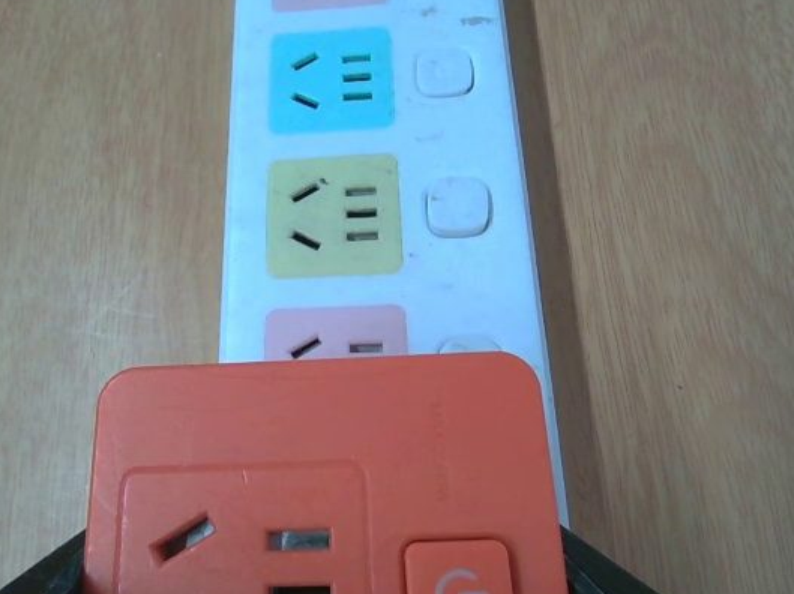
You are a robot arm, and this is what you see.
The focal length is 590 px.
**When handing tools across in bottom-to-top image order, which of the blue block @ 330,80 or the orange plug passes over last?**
the blue block

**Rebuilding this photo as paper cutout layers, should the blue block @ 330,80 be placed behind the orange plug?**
yes

